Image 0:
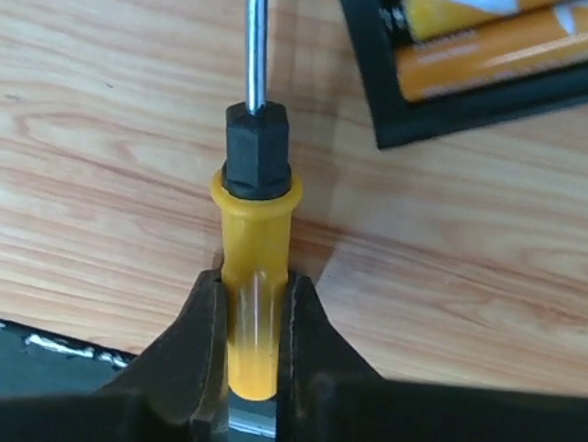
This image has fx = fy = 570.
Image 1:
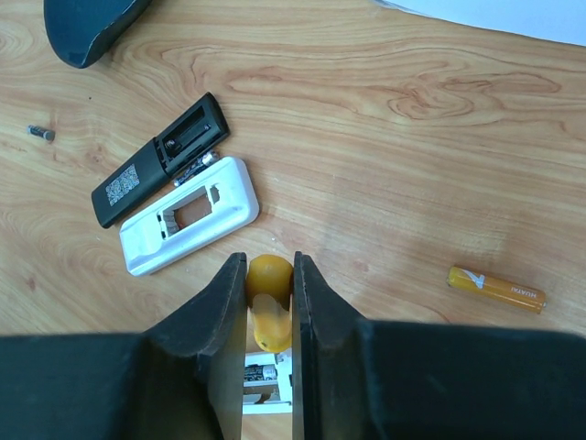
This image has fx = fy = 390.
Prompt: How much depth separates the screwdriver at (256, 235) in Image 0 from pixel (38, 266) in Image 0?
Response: Approximately 40 millimeters

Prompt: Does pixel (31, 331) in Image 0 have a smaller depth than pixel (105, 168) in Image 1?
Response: Yes

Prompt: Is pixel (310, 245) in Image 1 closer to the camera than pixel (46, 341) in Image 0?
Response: No

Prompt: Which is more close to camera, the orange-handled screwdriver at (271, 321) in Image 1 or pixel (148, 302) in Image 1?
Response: The orange-handled screwdriver at (271, 321) in Image 1

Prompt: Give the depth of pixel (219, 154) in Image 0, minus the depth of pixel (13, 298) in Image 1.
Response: -300 millimeters

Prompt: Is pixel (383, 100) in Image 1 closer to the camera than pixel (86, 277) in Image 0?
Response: No

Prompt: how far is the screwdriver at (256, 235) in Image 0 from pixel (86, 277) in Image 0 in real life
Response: Approximately 67 millimeters

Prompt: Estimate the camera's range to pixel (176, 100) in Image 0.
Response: Approximately 121 millimeters

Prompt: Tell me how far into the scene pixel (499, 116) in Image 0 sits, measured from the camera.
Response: Approximately 107 millimeters

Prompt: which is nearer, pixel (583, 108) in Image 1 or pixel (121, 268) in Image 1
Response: Pixel (583, 108) in Image 1

